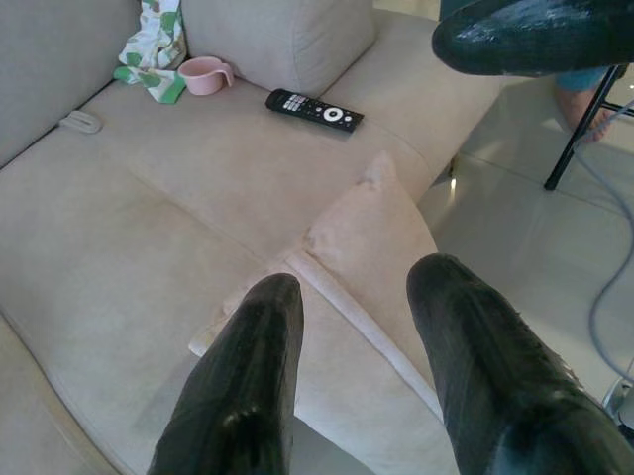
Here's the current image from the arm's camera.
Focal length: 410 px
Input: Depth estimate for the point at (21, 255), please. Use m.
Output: Around 0.634 metres
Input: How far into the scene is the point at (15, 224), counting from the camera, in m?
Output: Around 0.672 metres
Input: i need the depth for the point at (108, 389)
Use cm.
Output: Around 49.9 centimetres
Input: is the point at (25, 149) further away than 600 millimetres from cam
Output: Yes
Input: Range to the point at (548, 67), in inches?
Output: Around 4.3 inches
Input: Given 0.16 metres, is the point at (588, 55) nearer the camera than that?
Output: Yes
